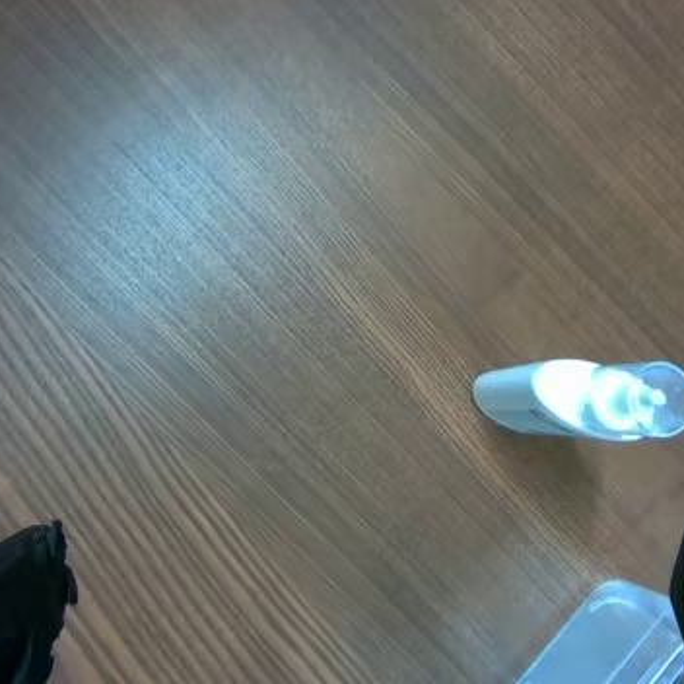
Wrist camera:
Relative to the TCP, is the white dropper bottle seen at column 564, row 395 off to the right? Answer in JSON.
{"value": true}

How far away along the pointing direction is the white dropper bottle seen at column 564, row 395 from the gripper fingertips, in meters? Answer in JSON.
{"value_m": 0.171}

